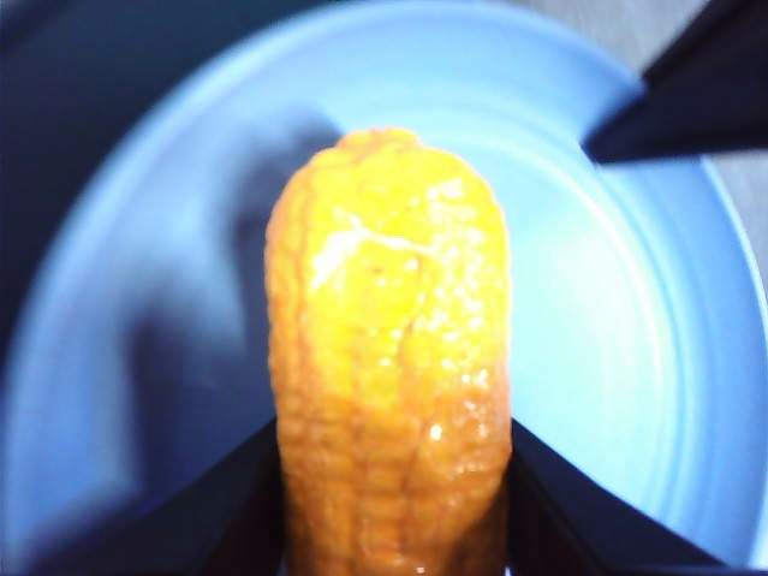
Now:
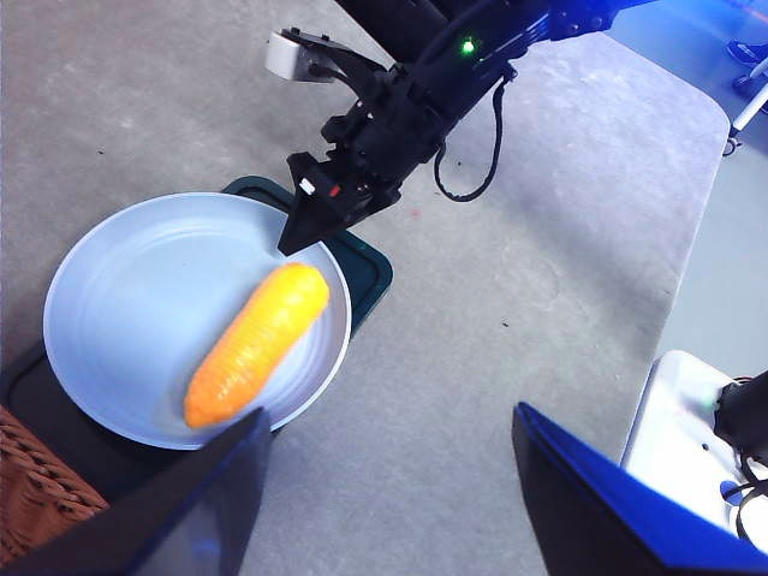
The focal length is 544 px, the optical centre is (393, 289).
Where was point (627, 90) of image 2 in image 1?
out of view
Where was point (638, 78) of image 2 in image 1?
out of view
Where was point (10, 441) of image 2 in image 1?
out of view
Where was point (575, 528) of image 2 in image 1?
on the gripper
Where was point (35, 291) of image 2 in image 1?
out of view
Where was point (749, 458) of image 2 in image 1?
out of view
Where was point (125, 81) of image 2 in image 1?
out of view
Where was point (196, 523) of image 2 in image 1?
on the gripper
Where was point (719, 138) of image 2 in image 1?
out of view
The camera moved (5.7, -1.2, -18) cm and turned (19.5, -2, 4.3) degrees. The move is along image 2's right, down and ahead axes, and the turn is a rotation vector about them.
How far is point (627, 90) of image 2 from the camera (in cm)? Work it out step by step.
Same point in image 1: out of view, so can't triangulate
Depth ≈ 72.8 cm
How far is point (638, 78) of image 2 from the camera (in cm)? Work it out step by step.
Same point in image 1: out of view, so can't triangulate
Depth ≈ 75.0 cm
